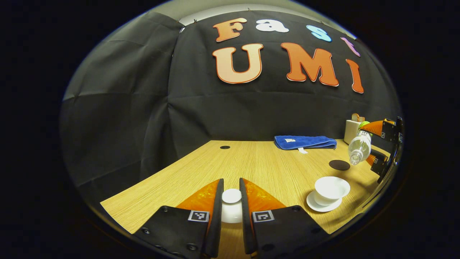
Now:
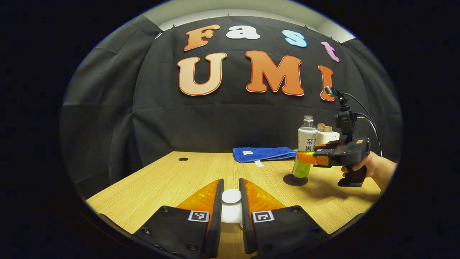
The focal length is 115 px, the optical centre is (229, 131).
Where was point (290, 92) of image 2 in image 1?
[327, 82]
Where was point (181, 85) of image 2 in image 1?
[220, 74]
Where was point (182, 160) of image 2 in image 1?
[224, 148]
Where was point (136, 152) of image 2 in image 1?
[172, 142]
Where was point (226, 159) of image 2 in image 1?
[269, 147]
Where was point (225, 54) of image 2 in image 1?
[261, 45]
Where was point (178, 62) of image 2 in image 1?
[213, 52]
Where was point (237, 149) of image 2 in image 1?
[279, 137]
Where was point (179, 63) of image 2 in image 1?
[214, 53]
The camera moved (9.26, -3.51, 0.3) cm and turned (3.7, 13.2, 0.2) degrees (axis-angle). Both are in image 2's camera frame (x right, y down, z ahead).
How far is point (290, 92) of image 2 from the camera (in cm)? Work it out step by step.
Same point in image 1: (327, 82)
Lens distortion: too large to triangulate
Depth by eye ≈ 56.5 cm
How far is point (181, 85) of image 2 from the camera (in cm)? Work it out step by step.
Same point in image 1: (220, 74)
Lens distortion: too large to triangulate
Depth by eye ≈ 59.9 cm
